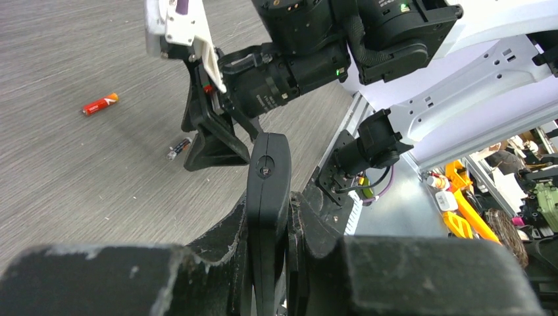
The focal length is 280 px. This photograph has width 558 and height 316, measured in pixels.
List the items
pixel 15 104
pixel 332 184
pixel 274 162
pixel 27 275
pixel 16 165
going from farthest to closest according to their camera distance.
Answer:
pixel 332 184 > pixel 15 104 > pixel 16 165 > pixel 274 162 > pixel 27 275

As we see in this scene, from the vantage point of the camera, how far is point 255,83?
0.856ft

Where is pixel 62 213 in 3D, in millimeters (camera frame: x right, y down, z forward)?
(-203, 52, 265)

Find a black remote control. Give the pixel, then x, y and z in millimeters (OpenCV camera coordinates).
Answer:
[266,191], at (-4, 10, 87)

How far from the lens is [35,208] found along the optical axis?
0.254 metres

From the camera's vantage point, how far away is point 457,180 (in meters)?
0.889

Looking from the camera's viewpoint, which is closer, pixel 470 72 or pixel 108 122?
pixel 108 122

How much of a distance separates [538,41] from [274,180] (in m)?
0.422

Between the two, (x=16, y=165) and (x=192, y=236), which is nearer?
(x=16, y=165)

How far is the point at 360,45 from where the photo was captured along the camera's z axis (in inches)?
9.31

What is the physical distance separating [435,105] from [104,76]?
456 mm

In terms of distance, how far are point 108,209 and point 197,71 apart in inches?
6.67

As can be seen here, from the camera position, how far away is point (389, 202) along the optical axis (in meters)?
0.652

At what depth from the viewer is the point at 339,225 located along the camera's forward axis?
49.8cm

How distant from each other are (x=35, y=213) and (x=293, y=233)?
0.278 meters

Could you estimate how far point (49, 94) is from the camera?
30.2 centimetres

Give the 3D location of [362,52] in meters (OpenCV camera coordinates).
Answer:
(0.071, -0.089, 0.238)

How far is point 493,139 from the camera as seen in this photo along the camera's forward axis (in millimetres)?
698
